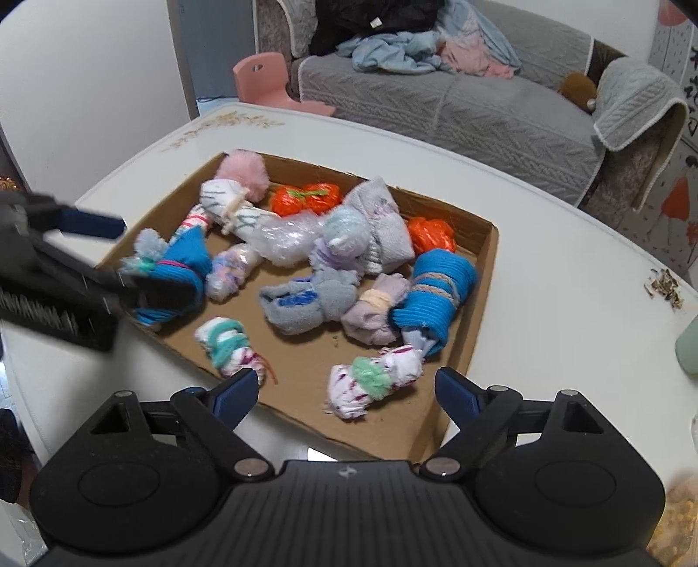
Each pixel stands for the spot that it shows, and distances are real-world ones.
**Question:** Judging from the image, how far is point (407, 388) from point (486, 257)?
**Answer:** roughly 11.8cm

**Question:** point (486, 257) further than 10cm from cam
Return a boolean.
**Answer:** true

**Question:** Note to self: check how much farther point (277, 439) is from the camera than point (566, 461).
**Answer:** roughly 15.7cm

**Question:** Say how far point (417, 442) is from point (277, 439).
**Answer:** roughly 9.5cm

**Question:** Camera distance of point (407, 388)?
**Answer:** roughly 22.6cm

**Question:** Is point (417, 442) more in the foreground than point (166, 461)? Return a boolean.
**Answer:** false

